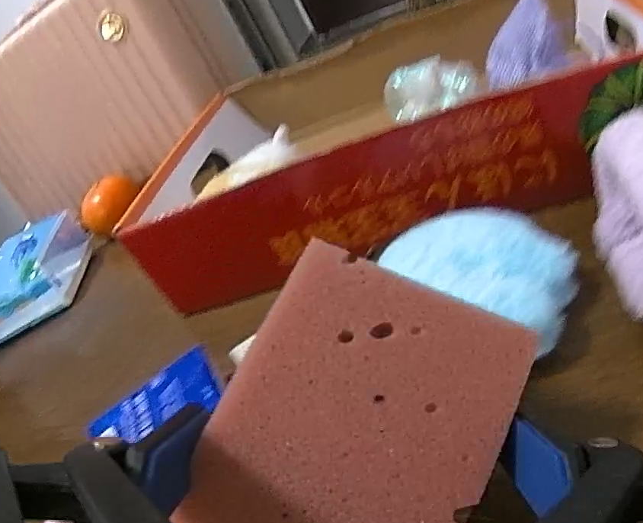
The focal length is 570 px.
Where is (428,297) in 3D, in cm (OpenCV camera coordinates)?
(2.5, 0.9, 13.3)

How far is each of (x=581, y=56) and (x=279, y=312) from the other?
38.0 cm

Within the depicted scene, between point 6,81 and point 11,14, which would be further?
point 11,14

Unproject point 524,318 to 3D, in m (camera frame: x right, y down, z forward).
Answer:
(0.070, 0.019, 0.186)

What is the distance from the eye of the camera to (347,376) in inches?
4.92

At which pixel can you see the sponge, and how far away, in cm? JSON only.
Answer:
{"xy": [363, 416], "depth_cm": 12.1}

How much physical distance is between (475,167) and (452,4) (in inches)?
8.84

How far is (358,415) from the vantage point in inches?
4.75

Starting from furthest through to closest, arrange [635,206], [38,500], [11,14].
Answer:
[11,14] > [635,206] > [38,500]

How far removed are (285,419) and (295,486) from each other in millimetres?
15

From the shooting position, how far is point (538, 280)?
0.640 ft

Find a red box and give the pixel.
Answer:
(431, 203)

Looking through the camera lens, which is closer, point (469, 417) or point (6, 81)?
point (469, 417)

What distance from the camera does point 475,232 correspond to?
217 mm

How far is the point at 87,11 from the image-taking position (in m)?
0.468

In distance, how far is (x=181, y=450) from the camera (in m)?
0.112

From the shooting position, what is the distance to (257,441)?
118mm

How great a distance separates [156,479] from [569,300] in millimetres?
163

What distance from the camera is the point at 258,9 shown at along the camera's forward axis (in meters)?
3.630
